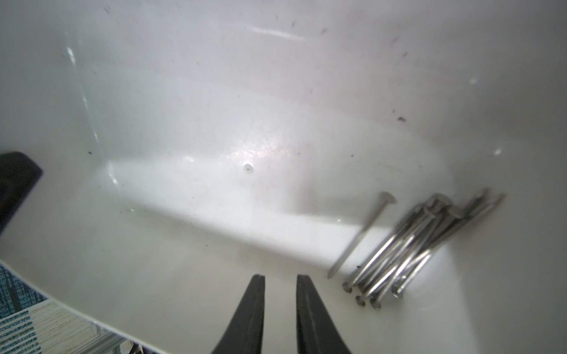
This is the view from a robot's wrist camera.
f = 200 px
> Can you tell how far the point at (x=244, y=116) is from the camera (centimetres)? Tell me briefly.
Somewhere near 11.1 cm.
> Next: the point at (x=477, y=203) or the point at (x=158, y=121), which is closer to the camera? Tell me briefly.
The point at (x=477, y=203), I think.
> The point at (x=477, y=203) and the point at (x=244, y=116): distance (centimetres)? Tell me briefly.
They're about 12.2 cm apart.
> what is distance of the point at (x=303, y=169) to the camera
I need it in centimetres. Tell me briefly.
It's 11.6 cm away.
